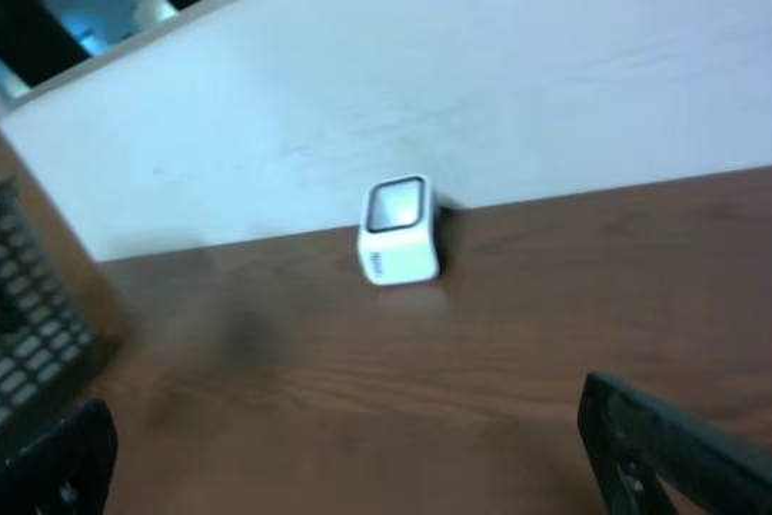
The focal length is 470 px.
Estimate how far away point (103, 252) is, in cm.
100.1
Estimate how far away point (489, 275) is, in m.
0.50
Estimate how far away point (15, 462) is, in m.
0.07
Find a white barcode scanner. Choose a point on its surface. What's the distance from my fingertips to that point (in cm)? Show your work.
Where the fingertips would meet: at (330, 426), depth ≈ 9.5 cm
White barcode scanner: at (398, 245), depth ≈ 50.7 cm
Forward = object depth - fingertip depth = 50.7 - 9.5 = 41.2 cm
Right of the fingertips ≈ 7.2 cm
Down from the fingertips ≈ -4.6 cm
Total distance = sqrt(forward^2 + right^2 + down^2) = sqrt(41.2^2 + 7.2^2 + (-4.6)^2) = 42.1 cm
